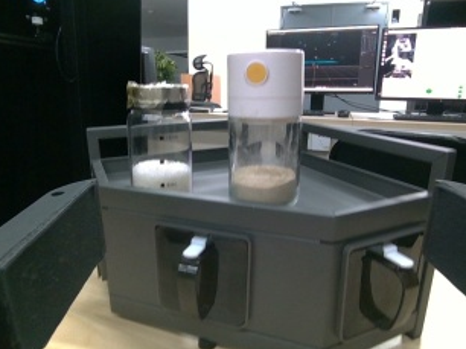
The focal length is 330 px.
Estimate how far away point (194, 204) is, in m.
0.23
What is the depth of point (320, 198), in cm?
31.4
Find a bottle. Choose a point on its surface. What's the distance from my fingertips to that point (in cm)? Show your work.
Where the fingertips would meet: pixel (258, 188), depth ≈ 11.2 cm
Bottle: pixel (265, 76), depth ≈ 21.7 cm
Ahead = object depth - fingertip depth = 21.7 - 11.2 = 10.5 cm
Right of the fingertips ≈ 1.3 cm
Down from the fingertips ≈ -6.7 cm
Total distance = sqrt(ahead^2 + right^2 + down^2) = sqrt(10.5^2 + 1.3^2 + (-6.7)^2) = 12.5 cm
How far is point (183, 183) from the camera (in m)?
0.29
